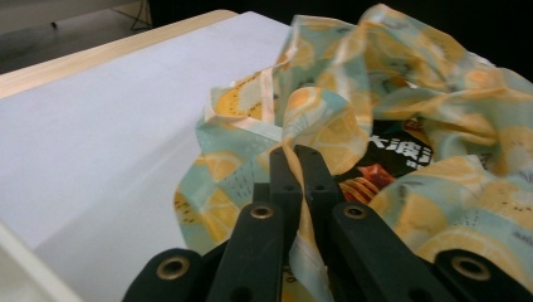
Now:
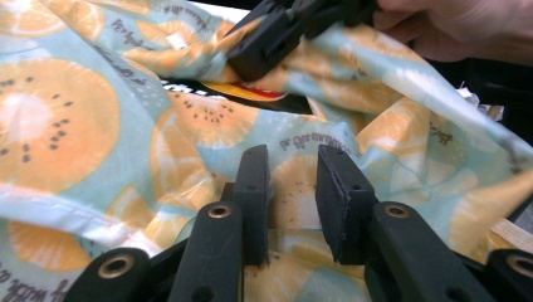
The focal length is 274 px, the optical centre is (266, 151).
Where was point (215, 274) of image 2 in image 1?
on the gripper
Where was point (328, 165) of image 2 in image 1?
on the gripper
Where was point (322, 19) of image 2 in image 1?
moved
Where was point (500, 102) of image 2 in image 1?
out of view
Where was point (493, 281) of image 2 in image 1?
on the gripper
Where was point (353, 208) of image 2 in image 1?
on the gripper
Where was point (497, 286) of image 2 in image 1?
on the gripper
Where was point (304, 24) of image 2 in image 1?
moved
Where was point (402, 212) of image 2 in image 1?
on the gripper
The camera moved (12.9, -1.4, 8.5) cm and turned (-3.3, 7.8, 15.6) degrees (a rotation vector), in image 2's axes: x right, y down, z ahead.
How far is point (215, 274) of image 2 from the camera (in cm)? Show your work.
In image 1: it moves with the camera, so can't triangulate
Estimated depth ≈ 5.2 cm
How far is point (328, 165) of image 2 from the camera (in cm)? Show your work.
In image 1: it moves with the camera, so can't triangulate
Estimated depth ≈ 8.9 cm
